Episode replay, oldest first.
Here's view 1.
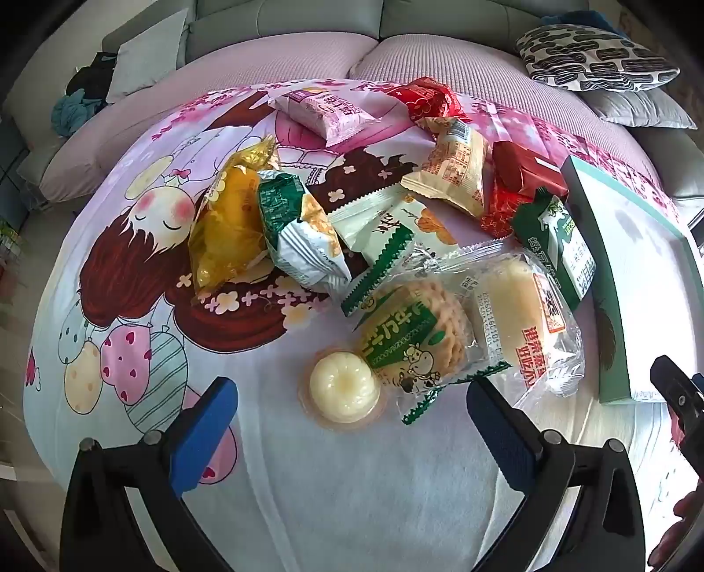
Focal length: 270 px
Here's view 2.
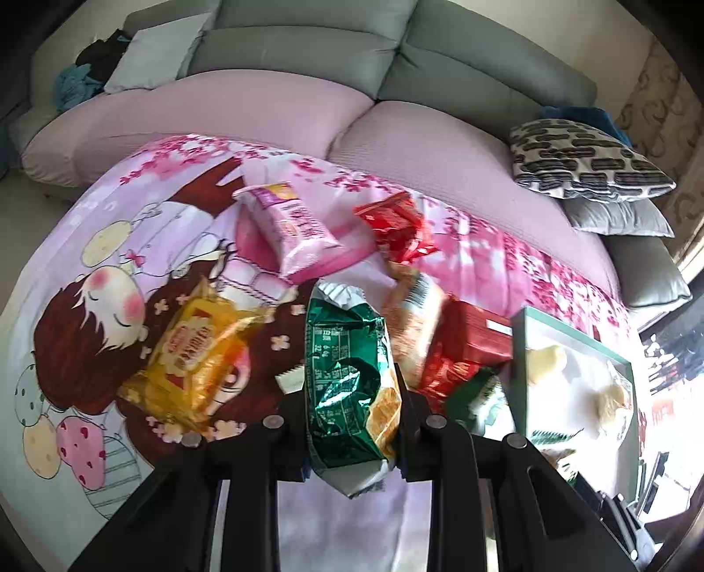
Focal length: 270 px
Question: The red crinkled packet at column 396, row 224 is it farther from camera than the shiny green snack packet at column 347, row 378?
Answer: yes

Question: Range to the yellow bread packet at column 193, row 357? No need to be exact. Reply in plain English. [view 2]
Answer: The range from the camera to the yellow bread packet at column 193, row 357 is 13 centimetres.

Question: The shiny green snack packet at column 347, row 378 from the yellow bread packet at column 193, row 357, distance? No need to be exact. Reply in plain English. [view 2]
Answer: As the crow flies, the shiny green snack packet at column 347, row 378 to the yellow bread packet at column 193, row 357 is 10 centimetres.

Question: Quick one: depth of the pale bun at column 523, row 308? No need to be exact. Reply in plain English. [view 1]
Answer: The picture puts the pale bun at column 523, row 308 at a depth of 10 centimetres.

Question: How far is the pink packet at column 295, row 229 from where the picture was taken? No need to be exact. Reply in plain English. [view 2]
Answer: The estimated depth of the pink packet at column 295, row 229 from the camera is 22 centimetres.

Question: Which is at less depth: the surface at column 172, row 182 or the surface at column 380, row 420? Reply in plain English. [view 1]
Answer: Comparing how far the surface at column 172, row 182 and the surface at column 380, row 420 are from the camera, the nearer is the surface at column 380, row 420.

